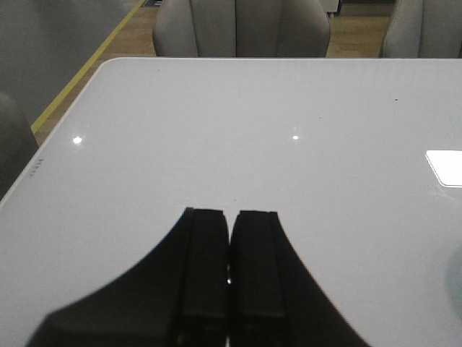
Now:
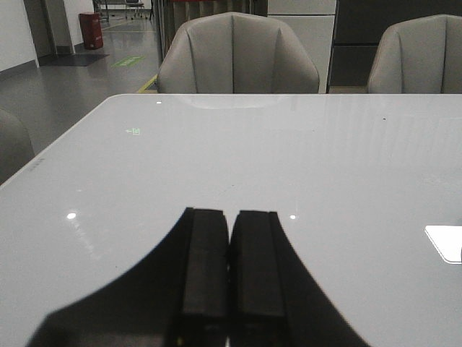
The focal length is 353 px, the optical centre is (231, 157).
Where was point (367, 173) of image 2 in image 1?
[372, 181]
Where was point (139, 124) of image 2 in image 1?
[137, 105]
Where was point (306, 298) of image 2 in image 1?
on the gripper
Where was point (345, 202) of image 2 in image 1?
[346, 222]
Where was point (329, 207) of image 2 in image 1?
[330, 229]
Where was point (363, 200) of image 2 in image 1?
[364, 220]
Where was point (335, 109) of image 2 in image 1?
[344, 82]
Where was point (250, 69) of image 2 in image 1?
[254, 16]
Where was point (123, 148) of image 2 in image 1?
[123, 142]
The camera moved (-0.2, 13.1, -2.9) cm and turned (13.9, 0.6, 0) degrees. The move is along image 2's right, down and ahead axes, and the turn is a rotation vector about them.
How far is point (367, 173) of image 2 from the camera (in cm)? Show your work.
Same point in image 1: (372, 181)
Lens distortion: small
Without the rotation = (372, 181) rotated by (-13.9, -0.6, 0) degrees = (374, 270)
Parallax in y = 270 - 173 = 97 px
Pixels from centre = 270 - 157 = 113 px
Depth = (focal length × move down - pixels from centre × move ahead) / parallax = (353 × 13.1 - 113 × (-2.9)) / 97 = (4624.3 - (-327.7)) / 97 = 4952 / 97 = 51.1 cm
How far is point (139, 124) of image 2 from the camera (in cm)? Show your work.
Same point in image 1: (137, 105)
Lens distortion: small
Without the rotation = (137, 105) rotated by (-13.9, -0.6, 0) degrees = (134, 191)
Parallax in y = 191 - 124 = 67 px
Pixels from centre = 191 - 157 = 34 px
Depth = (focal length × move down - pixels from centre × move ahead) / parallax = (353 × 13.1 - 34 × (-2.9)) / 67 = (4624.3 - (-98.6)) / 67 = 4722.9 / 67 = 70.5 cm
